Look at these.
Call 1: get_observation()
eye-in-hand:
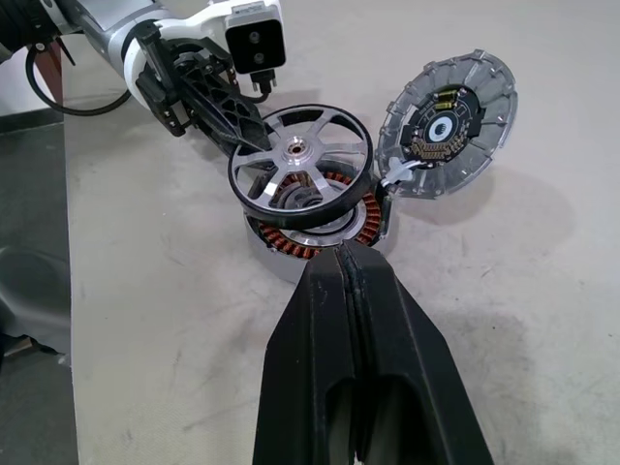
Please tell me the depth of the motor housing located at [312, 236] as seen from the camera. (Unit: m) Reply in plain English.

Depth: 0.226 m.

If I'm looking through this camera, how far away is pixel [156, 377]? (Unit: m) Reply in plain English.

It's about 0.200 m away.

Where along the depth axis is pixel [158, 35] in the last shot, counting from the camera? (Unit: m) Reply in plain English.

That's 0.227 m.

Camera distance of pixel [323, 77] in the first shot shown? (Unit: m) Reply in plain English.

Somewhere near 0.403 m.

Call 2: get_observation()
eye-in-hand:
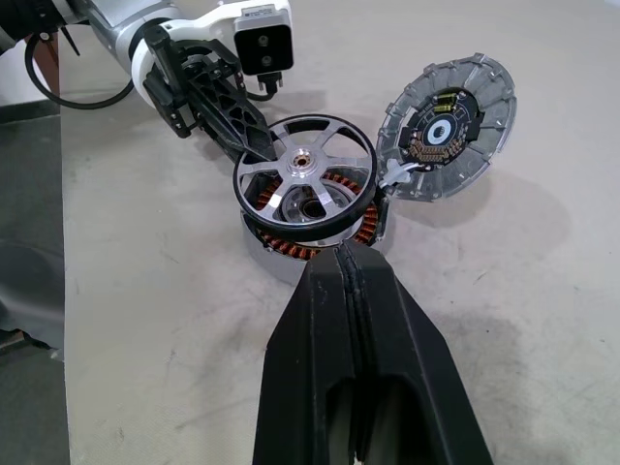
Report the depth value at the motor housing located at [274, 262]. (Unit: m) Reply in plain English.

Its depth is about 0.228 m.

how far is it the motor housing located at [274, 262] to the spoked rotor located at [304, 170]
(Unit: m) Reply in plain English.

Close to 0.057 m.

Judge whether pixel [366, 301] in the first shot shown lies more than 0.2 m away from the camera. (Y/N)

N

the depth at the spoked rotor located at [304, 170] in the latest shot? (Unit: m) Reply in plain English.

It's about 0.225 m away.

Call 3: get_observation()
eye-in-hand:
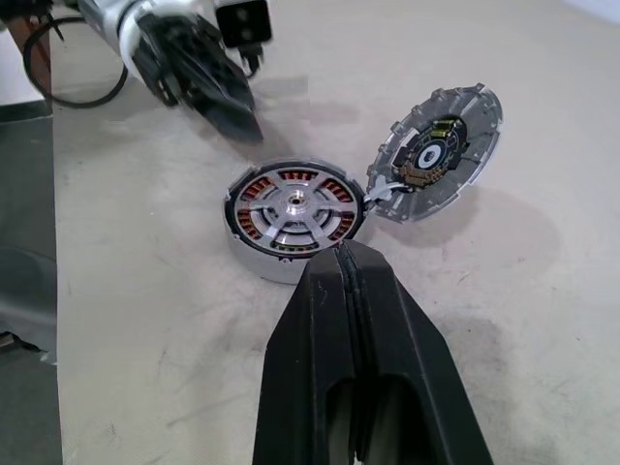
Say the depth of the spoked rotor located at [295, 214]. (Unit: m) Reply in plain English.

0.256 m.

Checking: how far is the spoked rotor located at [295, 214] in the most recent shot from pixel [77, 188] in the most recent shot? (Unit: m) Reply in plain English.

About 0.180 m, straight-line.

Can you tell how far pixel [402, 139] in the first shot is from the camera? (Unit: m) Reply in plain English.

I'd estimate 0.246 m.

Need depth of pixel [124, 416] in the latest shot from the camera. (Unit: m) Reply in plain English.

Approximately 0.193 m.

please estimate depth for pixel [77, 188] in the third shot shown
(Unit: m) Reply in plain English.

Its depth is about 0.299 m.

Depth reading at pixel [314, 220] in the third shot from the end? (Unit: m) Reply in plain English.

Roughly 0.202 m.

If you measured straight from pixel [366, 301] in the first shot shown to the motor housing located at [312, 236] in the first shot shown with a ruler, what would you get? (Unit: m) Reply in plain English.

Roughly 0.156 m.

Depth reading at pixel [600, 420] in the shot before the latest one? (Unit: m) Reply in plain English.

0.183 m, roughly.

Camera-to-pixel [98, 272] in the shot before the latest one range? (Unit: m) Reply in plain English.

Its depth is about 0.240 m.

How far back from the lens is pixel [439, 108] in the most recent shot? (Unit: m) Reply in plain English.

0.240 m from the camera.

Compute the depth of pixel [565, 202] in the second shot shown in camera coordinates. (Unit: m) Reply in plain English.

About 0.280 m.

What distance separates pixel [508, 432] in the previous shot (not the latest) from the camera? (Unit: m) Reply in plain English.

Approximately 0.179 m.

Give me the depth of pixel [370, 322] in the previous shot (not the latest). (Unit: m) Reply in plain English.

I'd say 0.066 m.

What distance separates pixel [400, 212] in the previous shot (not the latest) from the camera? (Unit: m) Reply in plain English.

Looks like 0.272 m.

